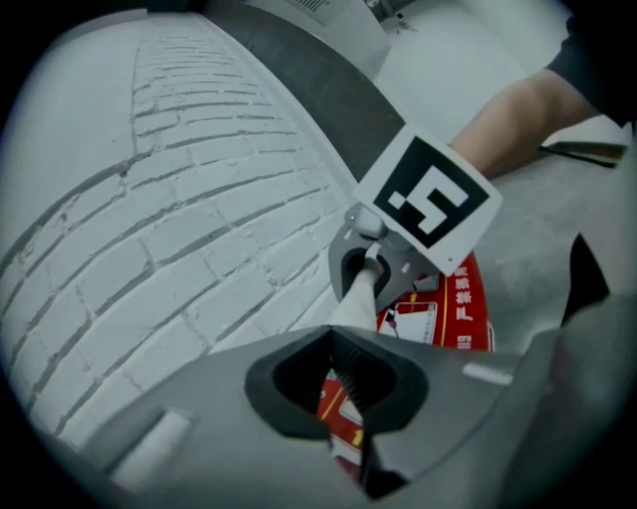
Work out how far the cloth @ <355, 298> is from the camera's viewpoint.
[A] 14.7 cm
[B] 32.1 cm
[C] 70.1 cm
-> A
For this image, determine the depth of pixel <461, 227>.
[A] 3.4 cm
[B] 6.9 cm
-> B
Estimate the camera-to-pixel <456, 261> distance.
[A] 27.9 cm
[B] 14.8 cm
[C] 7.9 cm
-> C
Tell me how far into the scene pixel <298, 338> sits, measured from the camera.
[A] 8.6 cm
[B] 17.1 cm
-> A
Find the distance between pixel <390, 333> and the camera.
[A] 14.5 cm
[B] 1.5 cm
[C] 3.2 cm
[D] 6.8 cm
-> A
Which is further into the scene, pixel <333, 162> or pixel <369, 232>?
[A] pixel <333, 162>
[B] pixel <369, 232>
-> A
